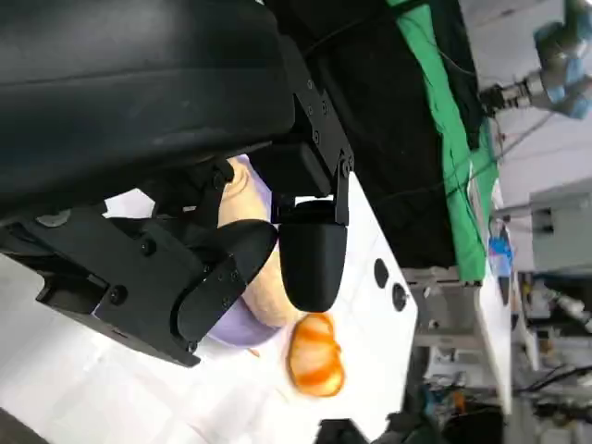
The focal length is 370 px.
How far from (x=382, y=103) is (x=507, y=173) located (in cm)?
135.8

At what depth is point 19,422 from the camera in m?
0.23

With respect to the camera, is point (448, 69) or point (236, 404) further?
point (448, 69)

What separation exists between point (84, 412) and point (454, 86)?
1117 millimetres

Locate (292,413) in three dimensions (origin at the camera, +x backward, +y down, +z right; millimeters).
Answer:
(-420, 221, -9)

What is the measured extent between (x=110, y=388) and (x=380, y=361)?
0.46 m

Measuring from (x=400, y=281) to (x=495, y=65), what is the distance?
154.9 centimetres

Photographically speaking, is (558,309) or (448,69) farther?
(558,309)

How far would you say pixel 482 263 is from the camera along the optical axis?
98.8 centimetres

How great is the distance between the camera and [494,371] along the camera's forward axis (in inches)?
44.07

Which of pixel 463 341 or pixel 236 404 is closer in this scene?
pixel 236 404

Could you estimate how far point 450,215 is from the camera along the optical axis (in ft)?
3.13

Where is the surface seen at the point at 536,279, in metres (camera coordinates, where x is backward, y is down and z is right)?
(-2.252, 0.354, 1.468)

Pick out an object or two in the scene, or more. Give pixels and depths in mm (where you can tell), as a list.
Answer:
- towel (245, 199)
- plate (241, 328): 364 mm

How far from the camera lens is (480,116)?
48.42 inches

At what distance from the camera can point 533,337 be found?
94.07 inches

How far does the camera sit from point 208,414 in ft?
1.08

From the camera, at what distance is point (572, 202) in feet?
4.21
